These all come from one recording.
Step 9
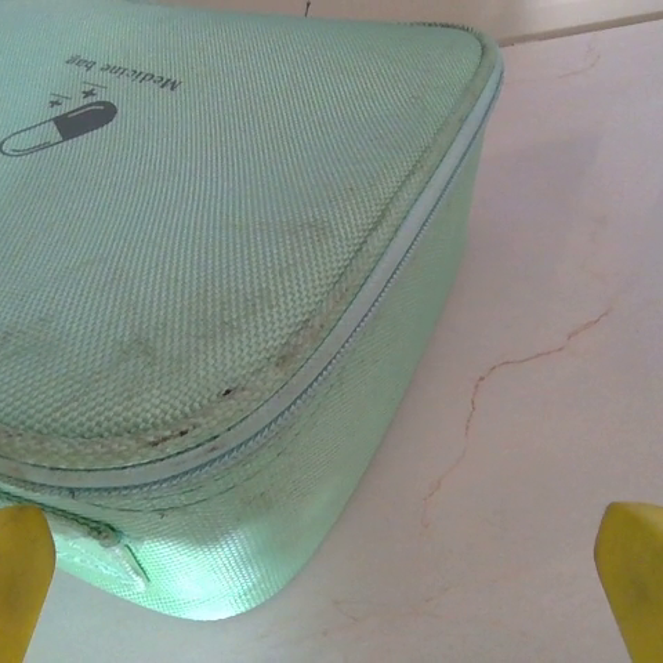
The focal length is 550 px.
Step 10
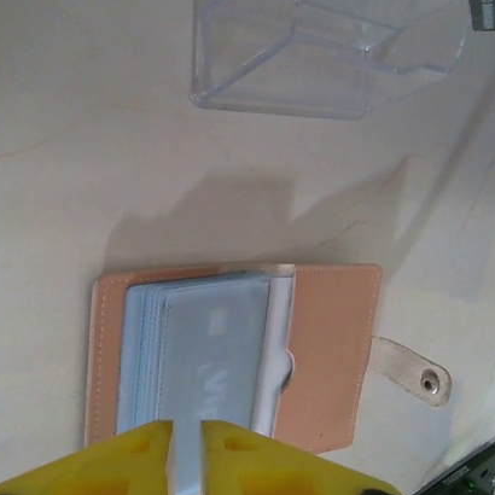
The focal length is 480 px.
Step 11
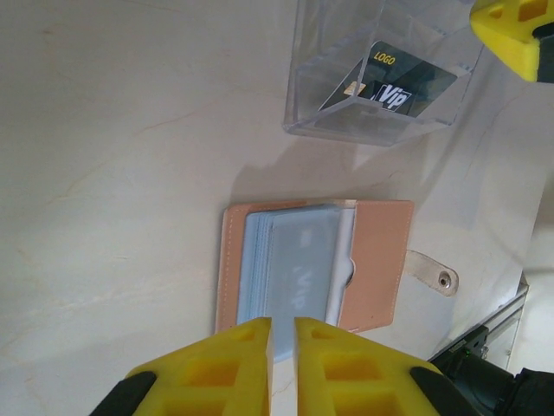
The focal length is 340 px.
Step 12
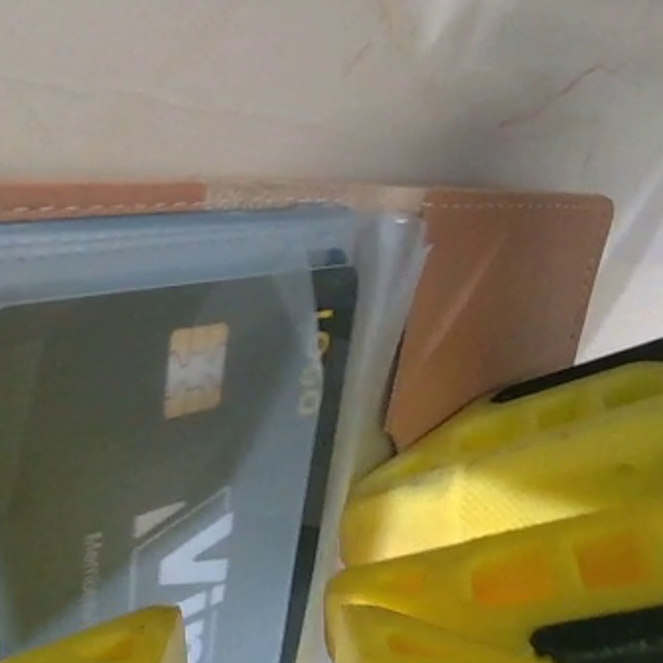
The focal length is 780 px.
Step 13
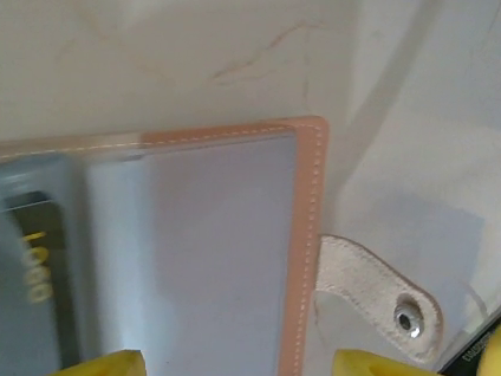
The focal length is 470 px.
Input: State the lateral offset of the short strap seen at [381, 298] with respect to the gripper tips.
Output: 4.4 centimeters to the right.
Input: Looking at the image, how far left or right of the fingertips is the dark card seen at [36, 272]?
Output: 4.0 centimeters to the left.
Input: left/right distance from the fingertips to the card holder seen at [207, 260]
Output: 0.8 centimeters to the left.
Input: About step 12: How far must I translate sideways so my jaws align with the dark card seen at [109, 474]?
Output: 1.7 centimeters to the left.
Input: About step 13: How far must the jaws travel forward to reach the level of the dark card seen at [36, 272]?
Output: 0.6 centimeters.
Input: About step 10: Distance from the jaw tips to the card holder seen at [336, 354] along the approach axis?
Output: 13.1 centimeters.
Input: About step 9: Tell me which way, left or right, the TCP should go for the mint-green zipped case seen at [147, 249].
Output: Left.
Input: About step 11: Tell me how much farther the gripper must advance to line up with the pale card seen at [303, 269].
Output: 10.0 centimeters.
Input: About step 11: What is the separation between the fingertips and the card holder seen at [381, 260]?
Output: 17.9 centimeters.
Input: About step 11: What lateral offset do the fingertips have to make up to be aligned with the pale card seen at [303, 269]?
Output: 1.3 centimeters to the right.
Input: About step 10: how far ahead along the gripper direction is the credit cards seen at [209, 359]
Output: 8.9 centimeters.
